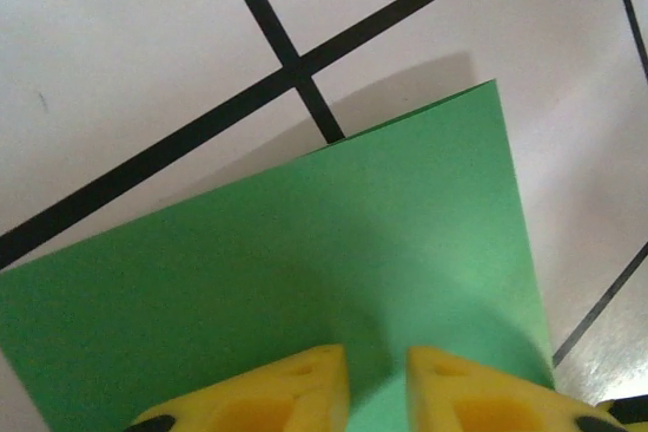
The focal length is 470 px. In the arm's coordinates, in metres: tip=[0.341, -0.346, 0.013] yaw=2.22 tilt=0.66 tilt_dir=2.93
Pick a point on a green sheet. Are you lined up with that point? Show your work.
Green sheet: pixel (378, 244)
Going straight down, the gripper lands at: (369, 366)
Error right in the picture ≈ 0.002 m
Error up in the picture ≈ 0.025 m
Picture right, in the arm's axes = (cos(yaw), sin(yaw)) = (cos(2.22), sin(2.22)) = (-0.605, 0.797)
Picture up, in the arm's axes = (-sin(yaw), cos(yaw)) = (-0.797, -0.605)
Move = error right × picture right + error up × picture up = 0.002 × (-0.605, 0.797) + 0.025 × (-0.797, -0.605) = (-0.021, -0.014) m
Goal = tip + move = (0.341, -0.346) + (-0.021, -0.014) = (0.320, -0.360) m
Distance to move = √((-0.021)² + (-0.014)²) = 0.025 m
Lined up (within 0.02 m)? 0.025 ≥ 0.02, so no
